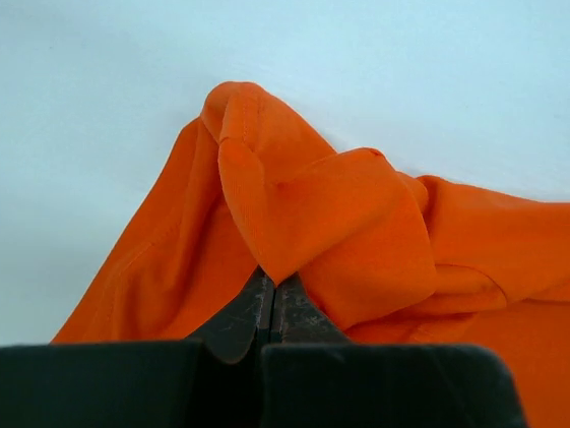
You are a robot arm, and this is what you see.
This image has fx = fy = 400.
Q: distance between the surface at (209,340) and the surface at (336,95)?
About 214 millimeters.
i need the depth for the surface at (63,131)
It's about 259 millimeters away.
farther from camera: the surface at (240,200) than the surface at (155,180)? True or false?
False
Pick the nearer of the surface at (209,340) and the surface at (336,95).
The nearer one is the surface at (209,340).
